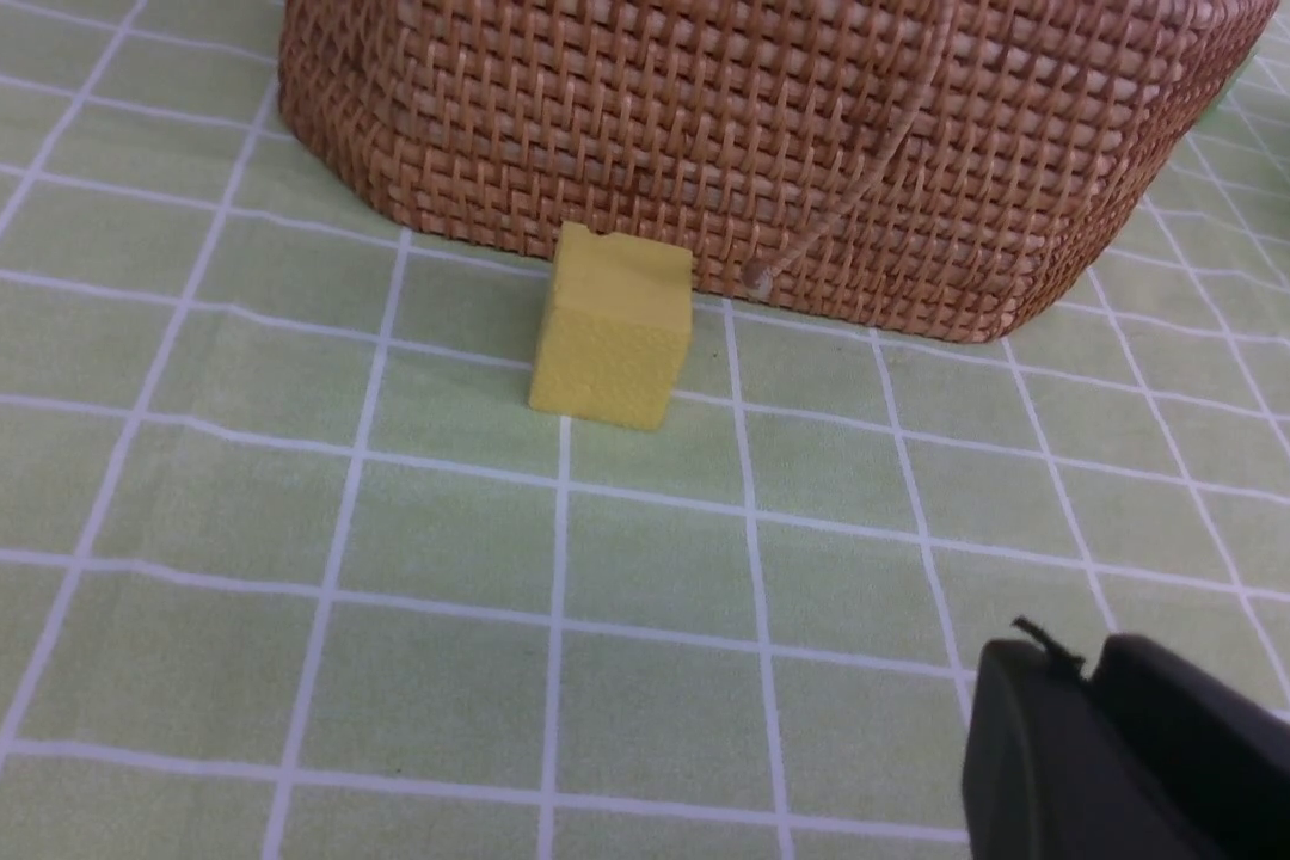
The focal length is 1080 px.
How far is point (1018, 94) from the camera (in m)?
0.26
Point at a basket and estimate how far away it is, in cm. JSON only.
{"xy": [778, 121], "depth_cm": 26.4}
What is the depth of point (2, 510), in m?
0.20
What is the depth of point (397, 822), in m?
0.19
